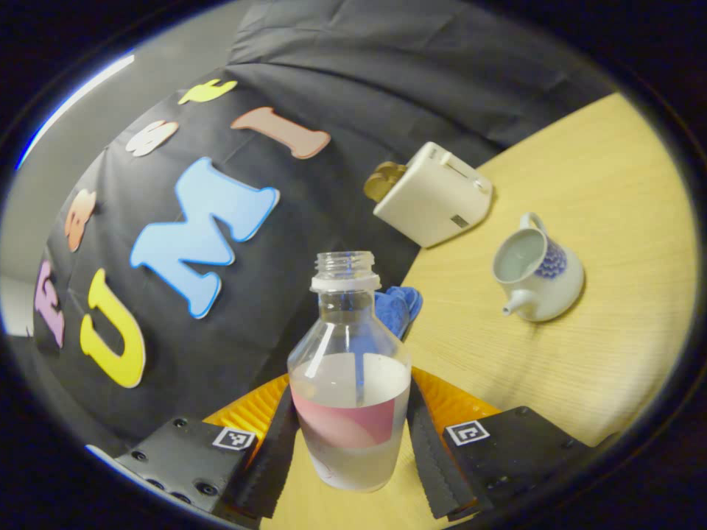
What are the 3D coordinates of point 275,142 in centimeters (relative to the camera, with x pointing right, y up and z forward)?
(-22.8, 41.9, 58.9)

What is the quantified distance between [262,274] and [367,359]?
1.541 ft

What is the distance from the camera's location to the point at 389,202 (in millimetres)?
454

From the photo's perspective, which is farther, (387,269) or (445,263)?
(387,269)

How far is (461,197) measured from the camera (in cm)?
35.9

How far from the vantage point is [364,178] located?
62.8cm

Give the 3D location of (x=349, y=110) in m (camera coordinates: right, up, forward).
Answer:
(-0.006, 0.590, 0.629)

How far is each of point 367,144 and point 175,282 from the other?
0.713 m

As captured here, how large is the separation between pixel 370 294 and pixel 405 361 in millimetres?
39

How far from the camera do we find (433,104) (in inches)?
17.80

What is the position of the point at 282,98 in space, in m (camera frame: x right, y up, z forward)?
(-0.255, 0.713, 0.640)

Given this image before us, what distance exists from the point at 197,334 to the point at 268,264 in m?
0.265

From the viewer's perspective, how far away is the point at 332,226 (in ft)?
1.874

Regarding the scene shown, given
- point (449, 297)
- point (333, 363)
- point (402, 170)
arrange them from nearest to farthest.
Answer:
1. point (333, 363)
2. point (449, 297)
3. point (402, 170)

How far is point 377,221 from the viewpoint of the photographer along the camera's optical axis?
605 millimetres

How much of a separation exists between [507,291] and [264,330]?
484mm

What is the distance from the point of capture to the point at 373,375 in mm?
87

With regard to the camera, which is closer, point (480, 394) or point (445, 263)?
point (480, 394)

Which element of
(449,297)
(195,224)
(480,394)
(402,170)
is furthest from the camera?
(195,224)

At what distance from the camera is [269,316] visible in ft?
1.623

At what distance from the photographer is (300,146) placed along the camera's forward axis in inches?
23.75

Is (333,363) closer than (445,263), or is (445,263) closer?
(333,363)

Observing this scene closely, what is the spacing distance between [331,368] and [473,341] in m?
0.225
